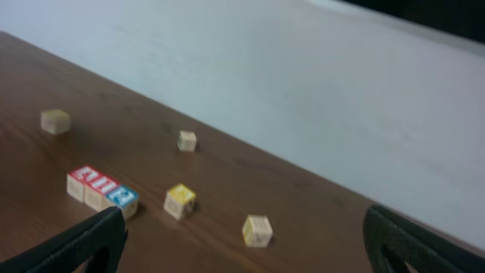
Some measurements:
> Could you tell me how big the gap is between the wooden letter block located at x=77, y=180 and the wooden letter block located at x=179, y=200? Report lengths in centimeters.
About 9.0 cm
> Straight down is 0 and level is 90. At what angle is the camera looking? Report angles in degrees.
About 67°
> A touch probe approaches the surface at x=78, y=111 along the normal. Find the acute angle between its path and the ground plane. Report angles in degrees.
About 90°
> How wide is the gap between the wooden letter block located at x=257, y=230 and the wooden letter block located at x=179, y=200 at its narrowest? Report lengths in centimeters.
About 7.7 cm
